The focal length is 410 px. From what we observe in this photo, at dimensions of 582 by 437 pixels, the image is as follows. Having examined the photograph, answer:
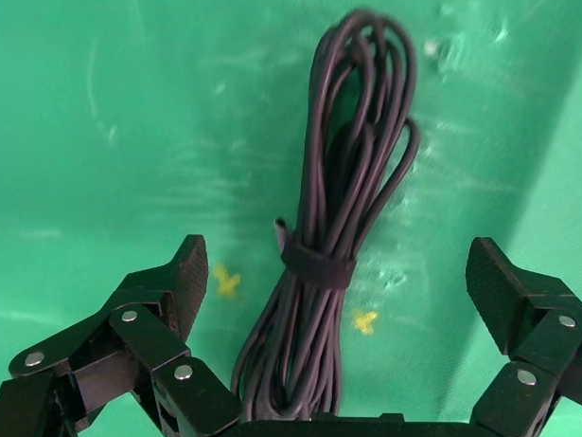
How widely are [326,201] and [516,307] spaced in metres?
0.075

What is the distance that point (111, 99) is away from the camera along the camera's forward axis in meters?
0.175

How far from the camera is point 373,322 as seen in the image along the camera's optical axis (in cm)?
18.7

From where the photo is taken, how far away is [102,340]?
0.106m

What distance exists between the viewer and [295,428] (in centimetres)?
7.0

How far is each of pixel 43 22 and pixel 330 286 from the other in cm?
15.6

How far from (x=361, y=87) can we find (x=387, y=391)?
0.457 feet

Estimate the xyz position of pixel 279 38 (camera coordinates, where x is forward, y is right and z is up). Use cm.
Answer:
(16.5, -0.4, 7.2)

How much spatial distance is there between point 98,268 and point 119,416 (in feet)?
0.254

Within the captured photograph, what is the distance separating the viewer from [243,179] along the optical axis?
177mm

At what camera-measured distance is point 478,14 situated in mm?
157

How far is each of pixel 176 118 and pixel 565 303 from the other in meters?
0.154

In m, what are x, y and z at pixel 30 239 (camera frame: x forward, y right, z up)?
(0.190, -0.116, -0.009)

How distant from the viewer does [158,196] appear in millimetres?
182

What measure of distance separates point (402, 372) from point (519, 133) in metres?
0.119

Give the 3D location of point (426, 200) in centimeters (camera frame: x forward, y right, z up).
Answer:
(17.4, 5.8, 0.8)

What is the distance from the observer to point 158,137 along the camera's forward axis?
176 millimetres

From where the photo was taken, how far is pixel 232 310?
191mm
